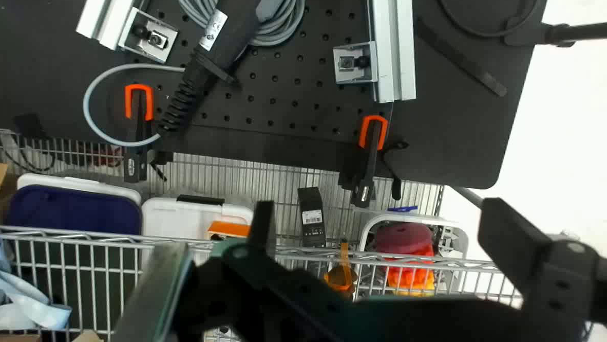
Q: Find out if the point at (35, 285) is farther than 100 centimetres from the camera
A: no
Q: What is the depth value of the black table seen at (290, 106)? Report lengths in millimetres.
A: 443 millimetres
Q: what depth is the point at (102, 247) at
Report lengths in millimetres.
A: 542 millimetres
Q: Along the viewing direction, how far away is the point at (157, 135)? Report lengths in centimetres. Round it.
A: 42 centimetres
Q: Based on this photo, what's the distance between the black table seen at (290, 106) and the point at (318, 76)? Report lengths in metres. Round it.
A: 0.05 metres
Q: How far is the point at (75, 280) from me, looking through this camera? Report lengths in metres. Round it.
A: 0.55 metres
